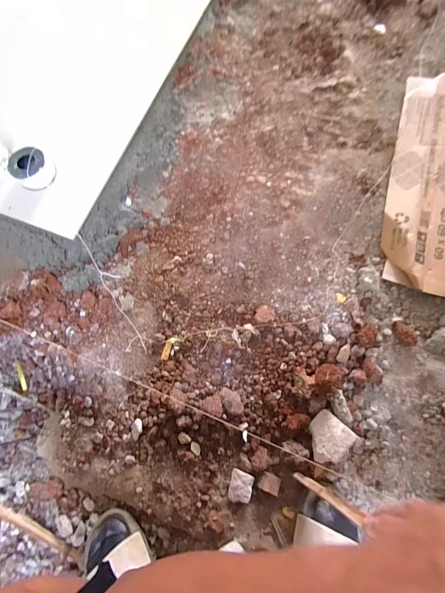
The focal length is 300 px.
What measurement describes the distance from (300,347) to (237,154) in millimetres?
509

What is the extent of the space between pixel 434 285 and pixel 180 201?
1.996ft

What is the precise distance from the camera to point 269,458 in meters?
0.578

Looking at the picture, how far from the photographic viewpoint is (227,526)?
551 mm

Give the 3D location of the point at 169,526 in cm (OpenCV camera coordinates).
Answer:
(-10.1, 43.6, 56.4)

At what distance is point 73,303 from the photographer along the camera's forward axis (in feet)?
2.206

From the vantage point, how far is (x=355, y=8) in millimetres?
884

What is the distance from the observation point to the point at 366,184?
722 mm

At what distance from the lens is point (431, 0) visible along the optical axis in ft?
2.881

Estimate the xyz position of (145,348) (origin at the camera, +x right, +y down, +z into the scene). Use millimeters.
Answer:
(-167, 112, 641)

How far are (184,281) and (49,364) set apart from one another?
35.6 centimetres

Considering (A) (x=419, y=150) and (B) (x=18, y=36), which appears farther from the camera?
(B) (x=18, y=36)

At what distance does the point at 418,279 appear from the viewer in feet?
2.074

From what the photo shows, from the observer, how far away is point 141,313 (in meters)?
0.662

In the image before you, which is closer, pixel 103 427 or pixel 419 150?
pixel 103 427

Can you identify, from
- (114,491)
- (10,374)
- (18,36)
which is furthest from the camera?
(18,36)

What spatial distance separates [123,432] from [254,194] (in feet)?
1.961

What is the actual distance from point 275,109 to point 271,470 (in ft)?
2.837

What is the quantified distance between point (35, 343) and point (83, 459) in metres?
0.272

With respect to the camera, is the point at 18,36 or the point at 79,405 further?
the point at 18,36

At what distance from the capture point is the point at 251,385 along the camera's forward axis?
61.5 centimetres

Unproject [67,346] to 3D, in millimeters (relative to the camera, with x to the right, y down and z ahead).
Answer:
(-338, 109, 648)

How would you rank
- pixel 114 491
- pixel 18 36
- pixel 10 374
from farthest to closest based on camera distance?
pixel 18 36, pixel 10 374, pixel 114 491
